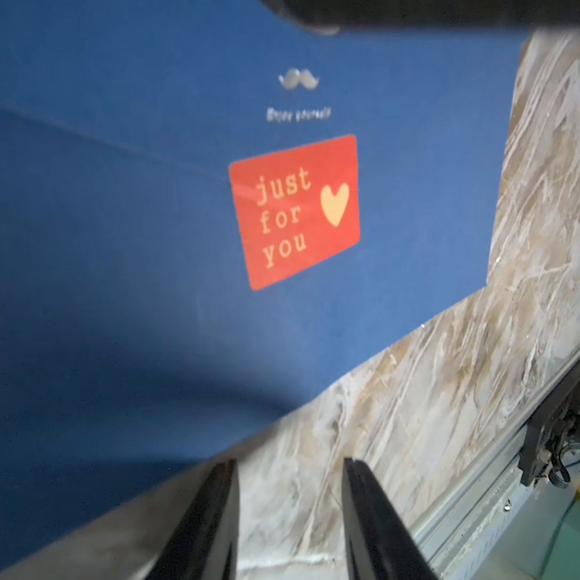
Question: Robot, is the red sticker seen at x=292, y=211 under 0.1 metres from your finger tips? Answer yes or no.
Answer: yes

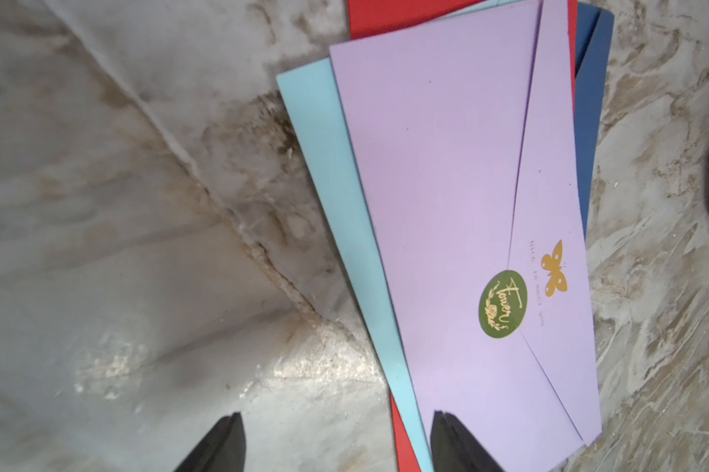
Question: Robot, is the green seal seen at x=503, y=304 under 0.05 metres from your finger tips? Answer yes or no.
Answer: no

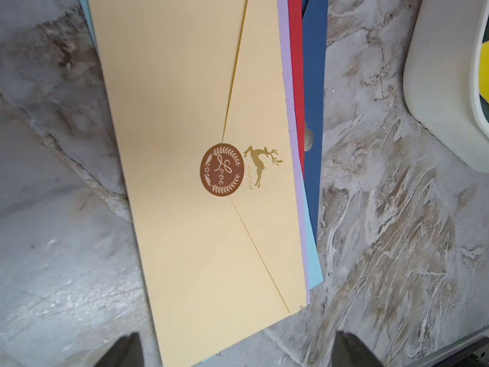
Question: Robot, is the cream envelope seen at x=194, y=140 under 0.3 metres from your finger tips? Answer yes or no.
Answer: yes

